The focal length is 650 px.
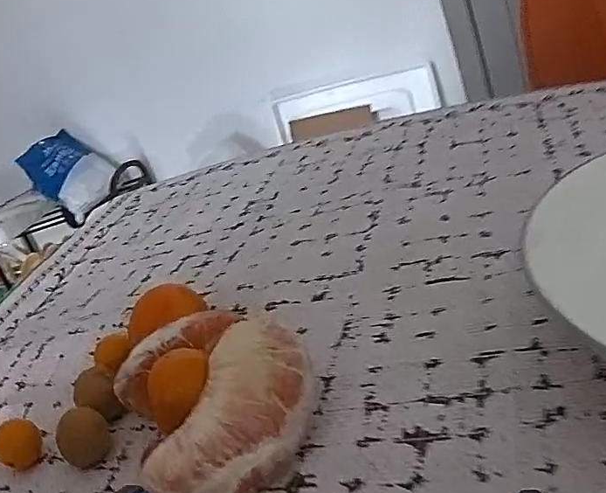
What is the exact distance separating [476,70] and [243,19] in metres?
0.655

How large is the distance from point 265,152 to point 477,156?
24.3cm

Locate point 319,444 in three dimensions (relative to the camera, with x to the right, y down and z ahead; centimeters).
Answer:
(0.6, 7.3, 23.3)

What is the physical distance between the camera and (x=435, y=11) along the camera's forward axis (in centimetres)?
163.4

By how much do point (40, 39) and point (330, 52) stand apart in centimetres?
94.6

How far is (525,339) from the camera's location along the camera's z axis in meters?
0.243

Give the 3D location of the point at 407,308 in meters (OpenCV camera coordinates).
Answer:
(0.047, 0.028, 0.293)

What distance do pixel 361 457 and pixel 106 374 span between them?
0.138m

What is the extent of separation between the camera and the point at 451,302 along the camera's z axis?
0.939 ft

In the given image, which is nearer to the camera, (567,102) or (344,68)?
(567,102)

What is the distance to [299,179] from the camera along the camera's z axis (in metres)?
0.506

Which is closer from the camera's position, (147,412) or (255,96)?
(147,412)

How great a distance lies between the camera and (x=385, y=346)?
0.897ft

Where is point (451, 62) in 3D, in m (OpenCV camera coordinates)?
(0.394, -0.505, 1.688)

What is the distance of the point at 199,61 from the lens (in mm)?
1862

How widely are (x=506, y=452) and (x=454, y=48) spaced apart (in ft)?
5.303

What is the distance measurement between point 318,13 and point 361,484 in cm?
166.9

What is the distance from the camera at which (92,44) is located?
190.3 centimetres

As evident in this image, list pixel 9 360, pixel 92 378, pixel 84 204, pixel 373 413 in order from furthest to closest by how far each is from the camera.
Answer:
pixel 84 204, pixel 9 360, pixel 92 378, pixel 373 413

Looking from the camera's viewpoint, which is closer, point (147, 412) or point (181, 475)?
point (181, 475)

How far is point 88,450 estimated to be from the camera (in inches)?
10.29

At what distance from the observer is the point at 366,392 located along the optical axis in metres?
0.250

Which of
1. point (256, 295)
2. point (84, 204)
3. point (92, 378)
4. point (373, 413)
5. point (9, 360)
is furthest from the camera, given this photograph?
point (84, 204)
